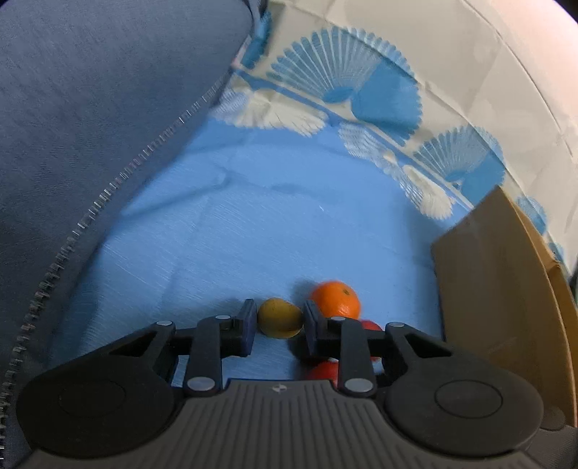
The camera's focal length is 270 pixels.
The orange mandarin located at (x=336, y=298) is at a depth of 18 centimetres.
The front-to-back separation from the zipper located at (x=104, y=196) back to the brown cardboard box located at (x=498, y=289) is 6 centimetres.
From the look of it, the yellow fruit located at (x=280, y=317) is 15 centimetres from the camera.
